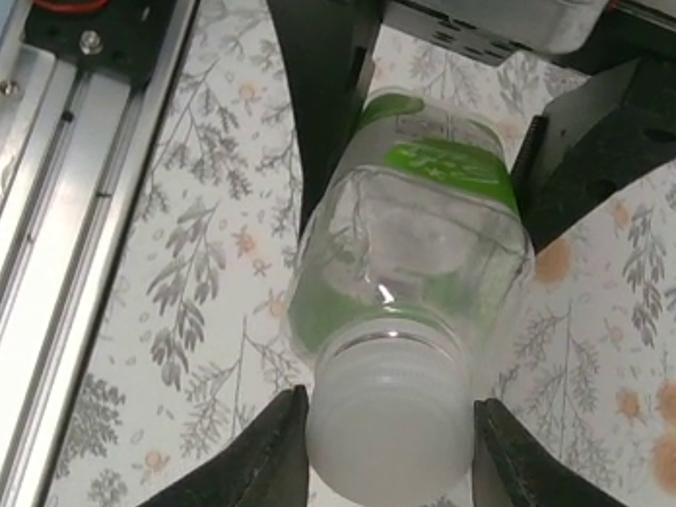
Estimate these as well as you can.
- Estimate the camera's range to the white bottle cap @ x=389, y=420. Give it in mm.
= 138
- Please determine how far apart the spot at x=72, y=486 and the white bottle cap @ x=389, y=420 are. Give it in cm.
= 29.9
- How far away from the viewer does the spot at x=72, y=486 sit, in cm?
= 38.6
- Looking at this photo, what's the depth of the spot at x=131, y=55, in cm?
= 45.8
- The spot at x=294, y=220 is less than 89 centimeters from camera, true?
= Yep.
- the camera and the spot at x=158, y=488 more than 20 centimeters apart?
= Yep.
